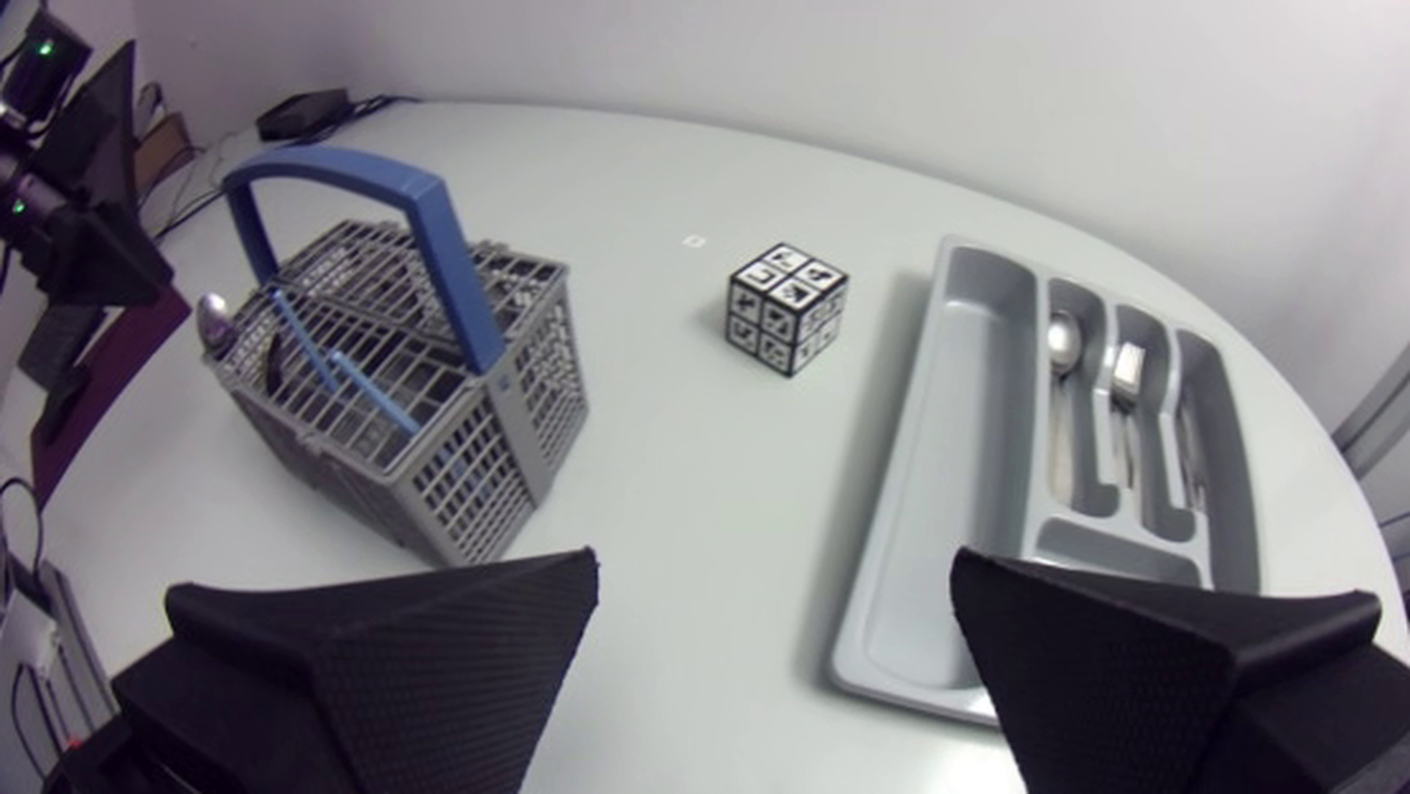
The distance between the lens and the tray seen at x=945, y=500 is 35.4 cm.
The cube seen at x=785, y=304 measures 8.7 cm across.
The range from the camera to the basket seen at x=400, y=370 is 24.0 cm.
